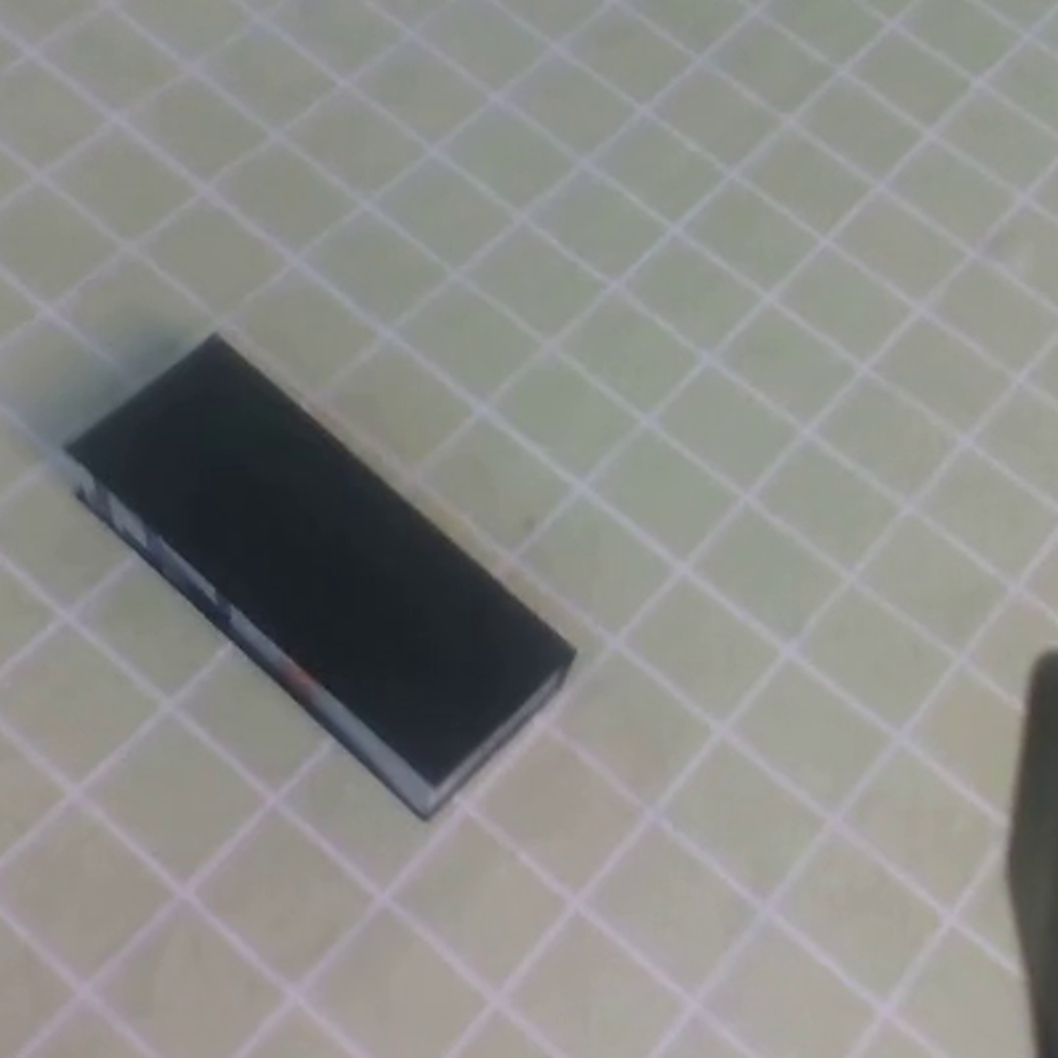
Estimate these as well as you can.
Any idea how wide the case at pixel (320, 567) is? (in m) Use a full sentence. The true width of the case at pixel (320, 567) is 0.07 m.
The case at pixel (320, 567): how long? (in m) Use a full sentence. In real life, the case at pixel (320, 567) is about 0.17 m long.
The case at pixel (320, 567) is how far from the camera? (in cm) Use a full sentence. The depth of the case at pixel (320, 567) is 53 cm.
